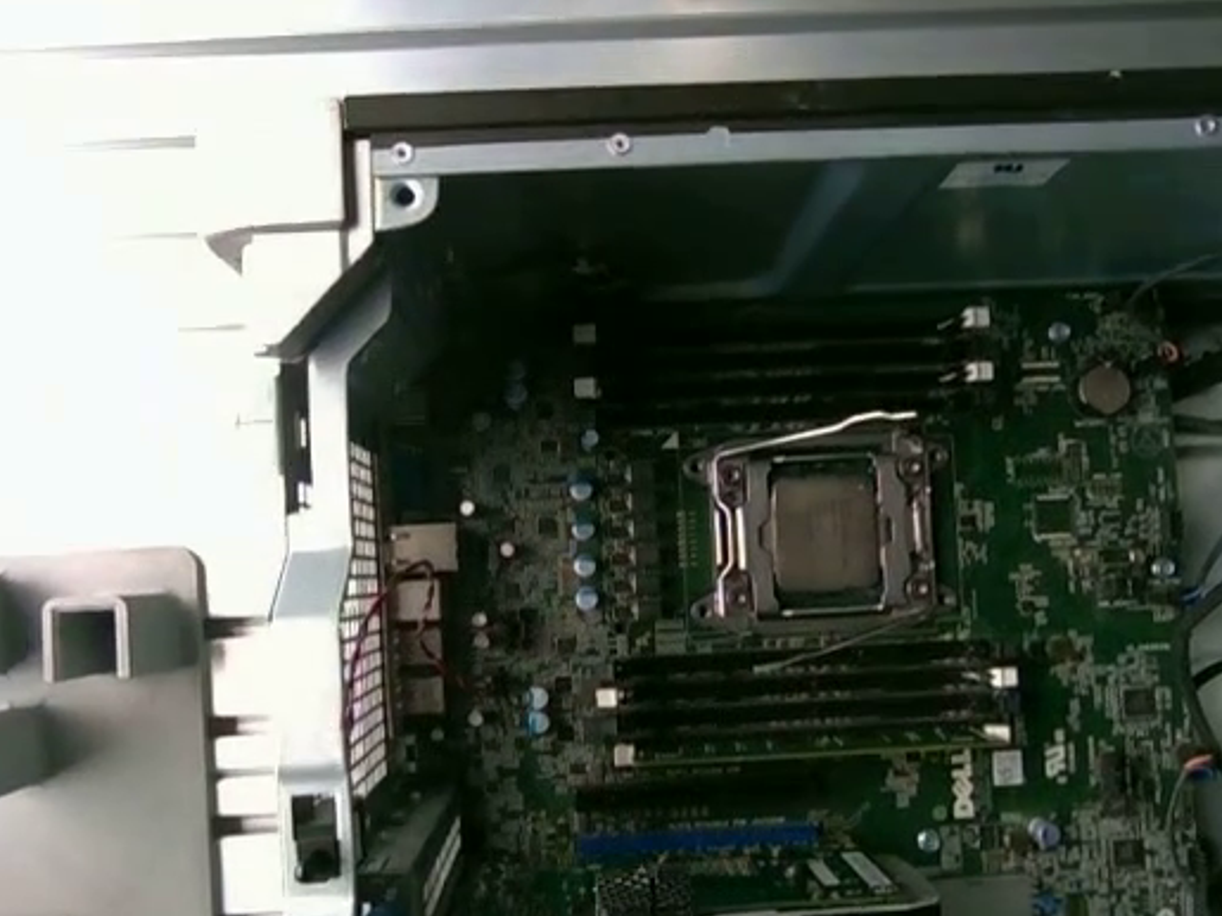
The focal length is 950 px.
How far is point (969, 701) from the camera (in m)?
0.357
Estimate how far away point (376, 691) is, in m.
0.311
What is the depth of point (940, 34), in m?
0.389
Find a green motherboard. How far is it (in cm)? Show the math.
Position in the image: (914, 786)
Opposite edges: (449, 710), (1170, 677)
Apparent size = sqrt((1170 - 449)**2 + (710 - 677)**2) = 722 px
Real size ~ 28.0 cm
Distance = focal length * real size / apparent size = 950 * 28.0 / 722 = 36.8 cm
